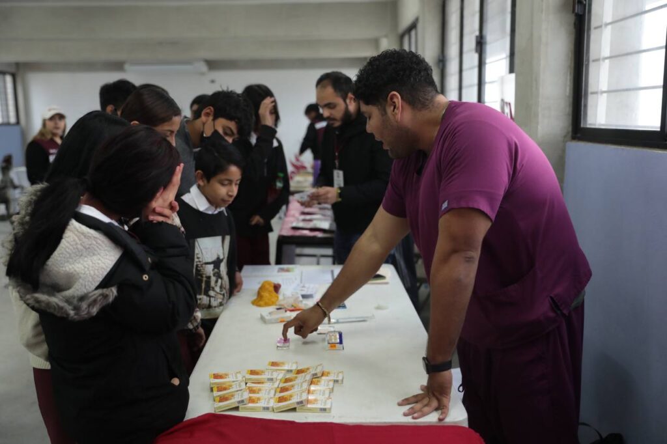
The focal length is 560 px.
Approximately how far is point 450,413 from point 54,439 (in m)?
1.06

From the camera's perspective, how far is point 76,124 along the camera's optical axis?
5.04ft

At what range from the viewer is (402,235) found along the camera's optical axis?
182 centimetres

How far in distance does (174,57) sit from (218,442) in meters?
10.2

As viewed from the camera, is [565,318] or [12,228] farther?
[565,318]

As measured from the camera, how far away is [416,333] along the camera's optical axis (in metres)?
1.79

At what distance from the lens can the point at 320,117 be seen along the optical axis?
6949 mm

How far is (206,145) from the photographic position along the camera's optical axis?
7.32ft

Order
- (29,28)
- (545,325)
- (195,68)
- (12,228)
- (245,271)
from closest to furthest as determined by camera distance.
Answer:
(12,228) < (545,325) < (245,271) < (29,28) < (195,68)

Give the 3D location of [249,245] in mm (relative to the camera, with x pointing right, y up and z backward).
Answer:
(-479, -135, -3209)

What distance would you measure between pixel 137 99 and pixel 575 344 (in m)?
1.65

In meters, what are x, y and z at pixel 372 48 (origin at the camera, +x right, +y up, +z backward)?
(0.72, 3.18, -10.34)

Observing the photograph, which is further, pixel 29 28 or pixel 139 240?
pixel 29 28

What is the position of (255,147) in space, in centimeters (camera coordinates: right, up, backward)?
(-42, 40, -304)

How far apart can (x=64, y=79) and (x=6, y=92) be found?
45.7 inches

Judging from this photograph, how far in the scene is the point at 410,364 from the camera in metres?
1.56

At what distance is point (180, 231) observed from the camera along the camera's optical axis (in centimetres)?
129

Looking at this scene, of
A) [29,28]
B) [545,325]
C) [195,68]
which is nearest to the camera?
[545,325]

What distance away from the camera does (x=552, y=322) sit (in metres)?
1.45

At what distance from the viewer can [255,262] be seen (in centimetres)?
326

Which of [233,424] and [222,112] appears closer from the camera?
[233,424]

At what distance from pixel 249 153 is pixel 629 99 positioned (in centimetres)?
183

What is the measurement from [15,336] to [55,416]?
9.31 ft
